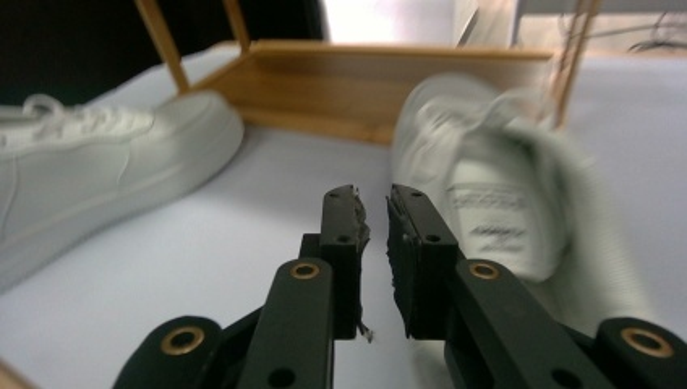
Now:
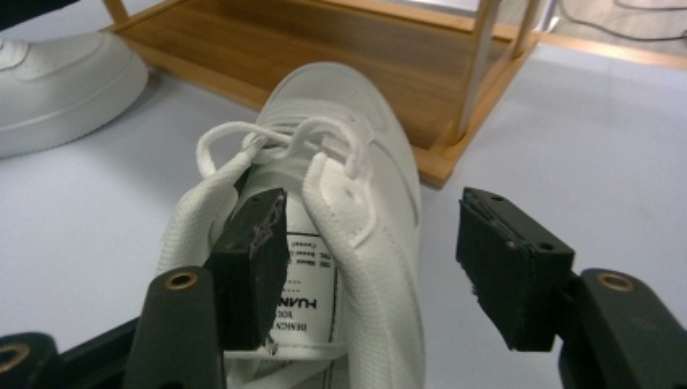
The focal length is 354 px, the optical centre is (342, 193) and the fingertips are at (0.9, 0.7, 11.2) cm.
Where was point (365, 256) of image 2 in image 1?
[676, 154]
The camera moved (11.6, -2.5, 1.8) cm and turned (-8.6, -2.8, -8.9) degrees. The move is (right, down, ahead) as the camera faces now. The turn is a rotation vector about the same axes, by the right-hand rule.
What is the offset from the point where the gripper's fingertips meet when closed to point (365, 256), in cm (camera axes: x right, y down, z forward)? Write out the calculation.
In image 1: (676, 154)
Lens distortion: small
With the camera's turn undone = (676, 154) rotated by (8.6, 2.8, 8.9) degrees = (723, 154)
Shift in x = 723 - 365 = 358 px
Pixels from centre = 723 - 342 = 381 px
Depth = (focal length · move right - pixels from centre · move ahead) / shift = (354 · 11.6 - 381 · 1.8) / 358 = (4106.4 - 685.8) / 358 = 3420.6 / 358 = 9.6 cm
Right of the camera = (x - centre x) · depth / focal length = (365 - 342) · 9.6 / 354 = 0.6 cm
Down from the camera = (y - centre y) · depth / focal length = (256 - 193) · 9.6 / 354 = 1.7 cm
From the fingertips = (right, down, depth) - fingertips = (0.6, 1.7, 9.6) - (0.9, 0.7, 11.2) = (-0.3, 1.0, -1.6) cm
Between the fingers? yes
